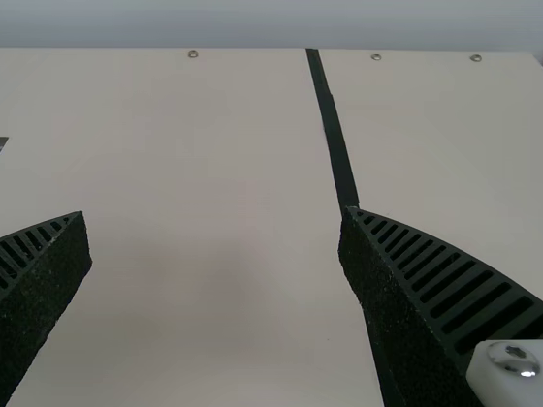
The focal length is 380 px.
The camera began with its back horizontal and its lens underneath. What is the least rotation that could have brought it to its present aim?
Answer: 41°.
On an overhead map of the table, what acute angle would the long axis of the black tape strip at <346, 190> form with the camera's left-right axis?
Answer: 87°.
